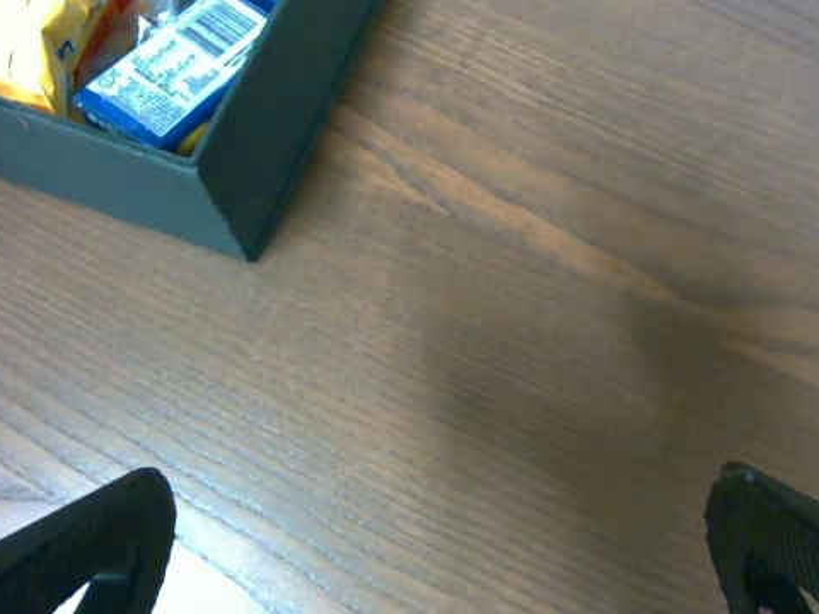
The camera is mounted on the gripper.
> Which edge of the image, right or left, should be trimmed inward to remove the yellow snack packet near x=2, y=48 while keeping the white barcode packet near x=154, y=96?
left
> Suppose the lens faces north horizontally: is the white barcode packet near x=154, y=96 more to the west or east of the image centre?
west
